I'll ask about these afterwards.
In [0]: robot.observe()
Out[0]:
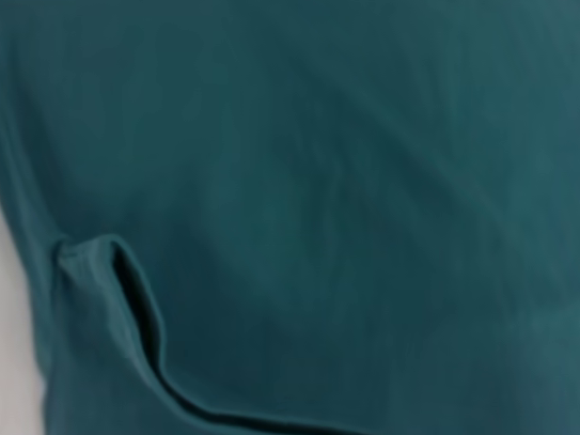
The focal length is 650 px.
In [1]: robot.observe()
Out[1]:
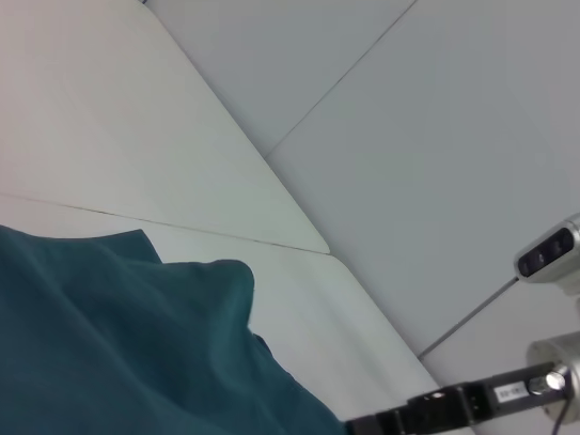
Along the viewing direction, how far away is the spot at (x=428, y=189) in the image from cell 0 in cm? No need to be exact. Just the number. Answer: 36
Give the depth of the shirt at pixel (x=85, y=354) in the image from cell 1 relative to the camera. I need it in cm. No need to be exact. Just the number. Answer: 39
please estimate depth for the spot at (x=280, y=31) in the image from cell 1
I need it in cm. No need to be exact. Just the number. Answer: 101
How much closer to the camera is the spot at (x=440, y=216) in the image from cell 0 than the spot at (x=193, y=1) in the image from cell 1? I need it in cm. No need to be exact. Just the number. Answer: 74
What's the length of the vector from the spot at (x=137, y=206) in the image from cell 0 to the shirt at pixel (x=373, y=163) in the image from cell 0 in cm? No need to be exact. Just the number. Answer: 13
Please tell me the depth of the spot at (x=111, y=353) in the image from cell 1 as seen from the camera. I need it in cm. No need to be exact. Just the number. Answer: 40
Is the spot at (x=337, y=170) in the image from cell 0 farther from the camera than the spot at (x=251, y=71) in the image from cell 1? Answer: Nope.
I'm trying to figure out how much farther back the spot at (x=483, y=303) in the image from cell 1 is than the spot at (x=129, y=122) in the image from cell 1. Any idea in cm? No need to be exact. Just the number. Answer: 14
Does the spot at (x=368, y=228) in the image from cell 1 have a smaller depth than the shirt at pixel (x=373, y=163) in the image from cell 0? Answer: Nope.
